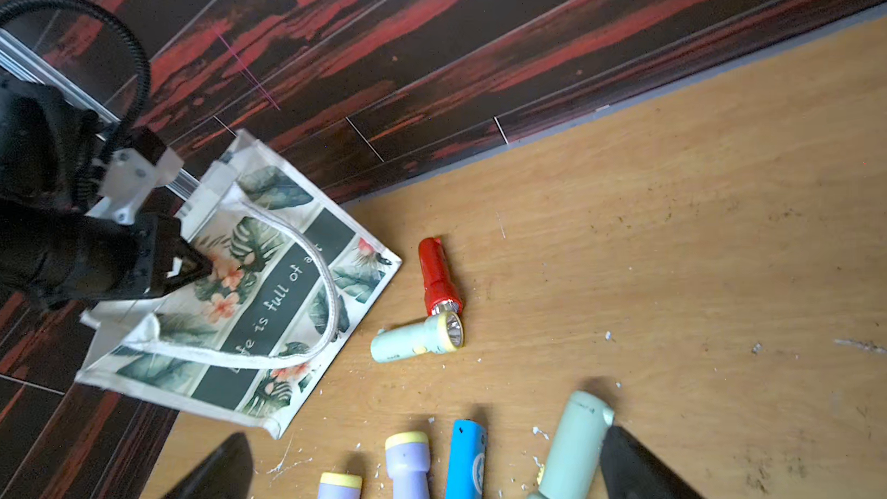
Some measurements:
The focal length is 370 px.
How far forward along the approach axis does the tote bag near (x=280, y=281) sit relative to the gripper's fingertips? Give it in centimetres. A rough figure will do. Approximately 33 centimetres
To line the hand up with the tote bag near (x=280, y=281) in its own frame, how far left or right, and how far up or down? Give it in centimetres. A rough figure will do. 17 centimetres to the left, then 16 centimetres down
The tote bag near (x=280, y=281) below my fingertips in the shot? No
